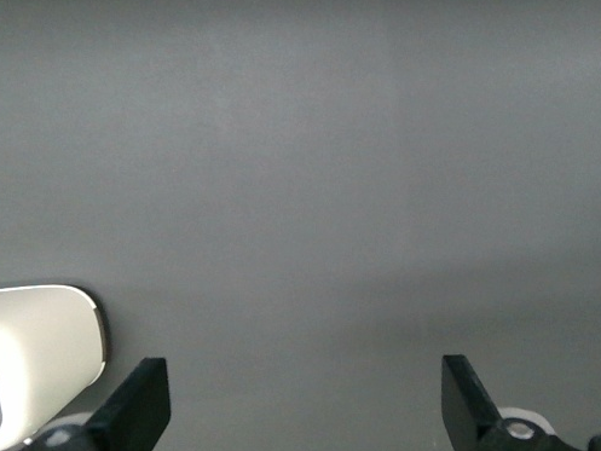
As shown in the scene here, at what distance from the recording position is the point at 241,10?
562 mm

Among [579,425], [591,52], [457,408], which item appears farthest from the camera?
[579,425]

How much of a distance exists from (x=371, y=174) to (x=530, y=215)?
20.8 centimetres

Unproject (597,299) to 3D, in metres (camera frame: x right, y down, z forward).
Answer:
(0.386, 0.096, 0.580)

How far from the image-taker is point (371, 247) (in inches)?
23.16

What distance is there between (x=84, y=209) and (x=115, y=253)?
0.07m

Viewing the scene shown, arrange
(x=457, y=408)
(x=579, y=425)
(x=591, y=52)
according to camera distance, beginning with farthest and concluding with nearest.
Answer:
(x=579, y=425), (x=591, y=52), (x=457, y=408)

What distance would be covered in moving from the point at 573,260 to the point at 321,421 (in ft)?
1.27

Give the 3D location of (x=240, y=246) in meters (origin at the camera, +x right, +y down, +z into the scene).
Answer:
(-0.075, 0.025, 0.598)

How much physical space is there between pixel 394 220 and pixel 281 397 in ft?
0.89

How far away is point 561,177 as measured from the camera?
56.4 centimetres

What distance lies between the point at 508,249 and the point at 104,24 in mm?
571

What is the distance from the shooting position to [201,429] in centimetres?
63.1

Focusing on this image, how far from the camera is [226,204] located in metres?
0.59

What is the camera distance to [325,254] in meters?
0.59

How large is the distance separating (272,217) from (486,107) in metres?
0.30

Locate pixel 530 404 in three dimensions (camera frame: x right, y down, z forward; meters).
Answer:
(0.303, 0.236, 0.601)

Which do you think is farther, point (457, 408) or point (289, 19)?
point (289, 19)

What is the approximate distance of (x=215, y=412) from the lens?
62.7 cm

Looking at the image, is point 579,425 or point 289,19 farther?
point 579,425

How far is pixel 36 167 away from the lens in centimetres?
60.0

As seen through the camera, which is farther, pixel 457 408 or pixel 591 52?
pixel 591 52

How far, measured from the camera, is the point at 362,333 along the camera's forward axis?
0.60m
